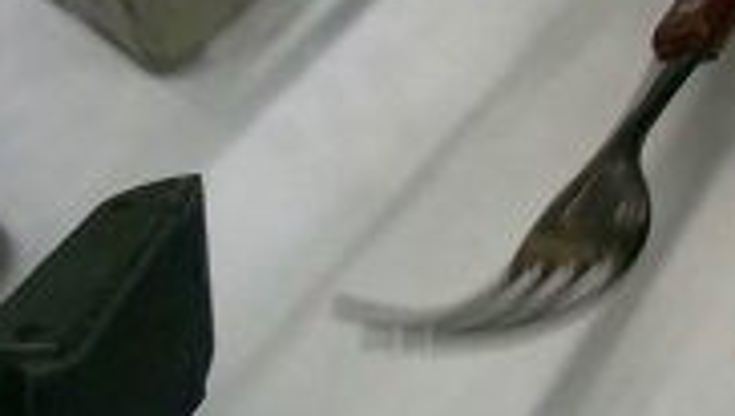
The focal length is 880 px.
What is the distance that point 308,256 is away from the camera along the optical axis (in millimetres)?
219

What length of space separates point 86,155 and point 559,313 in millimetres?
125

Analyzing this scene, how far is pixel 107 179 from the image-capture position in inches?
8.85

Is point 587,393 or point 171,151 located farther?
point 171,151

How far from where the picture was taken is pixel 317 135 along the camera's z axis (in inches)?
9.16

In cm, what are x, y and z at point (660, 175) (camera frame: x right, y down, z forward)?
(7.9, -0.9, 23.3)

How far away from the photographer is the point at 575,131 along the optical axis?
23.7 centimetres

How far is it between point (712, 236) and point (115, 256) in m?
0.184

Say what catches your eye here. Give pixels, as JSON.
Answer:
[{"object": "fork", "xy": [587, 232]}]

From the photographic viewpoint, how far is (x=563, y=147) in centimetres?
23.5

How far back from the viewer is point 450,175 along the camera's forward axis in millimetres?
230

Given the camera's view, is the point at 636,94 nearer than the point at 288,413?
No

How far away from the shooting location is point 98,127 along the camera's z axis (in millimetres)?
231

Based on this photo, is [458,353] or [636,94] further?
[636,94]

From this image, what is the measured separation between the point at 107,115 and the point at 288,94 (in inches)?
1.86

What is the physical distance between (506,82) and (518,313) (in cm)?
6.7

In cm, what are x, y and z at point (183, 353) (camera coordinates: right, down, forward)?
(-1.9, 1.5, 9.2)

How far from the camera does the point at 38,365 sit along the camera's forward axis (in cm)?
6.7
